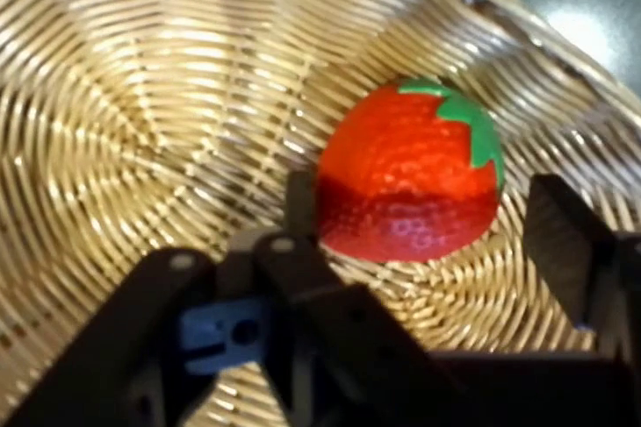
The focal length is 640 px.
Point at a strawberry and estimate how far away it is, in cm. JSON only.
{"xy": [409, 171], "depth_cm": 15.0}
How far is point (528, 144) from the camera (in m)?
0.171
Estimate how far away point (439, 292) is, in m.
0.202
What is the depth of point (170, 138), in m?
0.182
